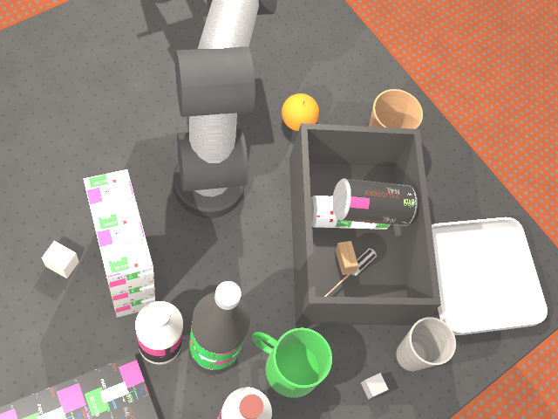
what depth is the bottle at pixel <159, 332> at Roughly 96.0 cm from the viewpoint.
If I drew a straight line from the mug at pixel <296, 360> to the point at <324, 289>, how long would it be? Somewhere around 12.8 cm.
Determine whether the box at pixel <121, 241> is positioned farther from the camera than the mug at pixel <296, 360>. no
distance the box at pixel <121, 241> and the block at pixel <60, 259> Roughly 18.5 cm.
